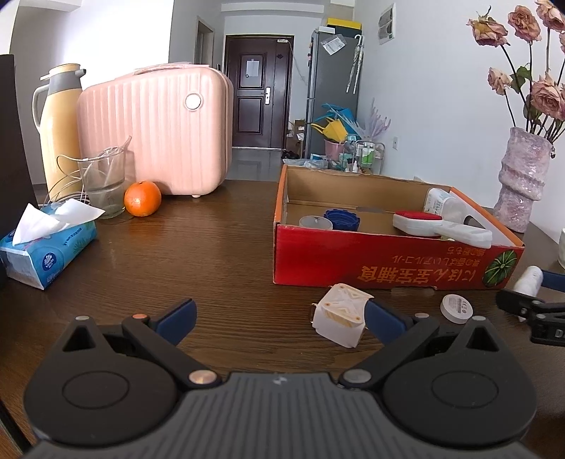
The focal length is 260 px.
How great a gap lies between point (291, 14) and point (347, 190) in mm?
4539

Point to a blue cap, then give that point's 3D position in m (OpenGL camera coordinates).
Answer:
[341, 219], at (0.086, 0.023, -0.371)

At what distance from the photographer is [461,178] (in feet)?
3.13

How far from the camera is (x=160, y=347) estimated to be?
0.07 m

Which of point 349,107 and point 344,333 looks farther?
point 349,107

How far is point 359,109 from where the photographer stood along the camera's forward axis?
2.55 meters

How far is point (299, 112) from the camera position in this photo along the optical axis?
422.9 centimetres

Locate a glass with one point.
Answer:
(103, 184)

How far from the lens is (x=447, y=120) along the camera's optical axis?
1025mm

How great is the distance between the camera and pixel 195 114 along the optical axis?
37.7 cm

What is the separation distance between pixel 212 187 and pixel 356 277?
300mm

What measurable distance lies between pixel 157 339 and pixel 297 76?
15.496ft

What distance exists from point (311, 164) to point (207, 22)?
2.62m

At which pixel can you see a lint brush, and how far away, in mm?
(441,226), 271 mm

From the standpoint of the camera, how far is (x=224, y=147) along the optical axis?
17.24 inches

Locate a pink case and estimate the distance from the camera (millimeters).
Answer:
(155, 130), 384 millimeters

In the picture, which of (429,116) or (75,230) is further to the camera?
(429,116)

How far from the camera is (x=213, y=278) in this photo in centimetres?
27.4

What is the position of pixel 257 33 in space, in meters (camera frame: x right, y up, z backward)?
(-0.387, 3.394, -3.465)

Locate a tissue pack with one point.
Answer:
(46, 247)

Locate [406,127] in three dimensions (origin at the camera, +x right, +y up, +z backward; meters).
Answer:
(0.825, 0.706, -1.495)

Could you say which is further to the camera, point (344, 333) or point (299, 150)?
point (299, 150)

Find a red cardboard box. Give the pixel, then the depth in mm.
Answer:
(388, 261), 246 mm
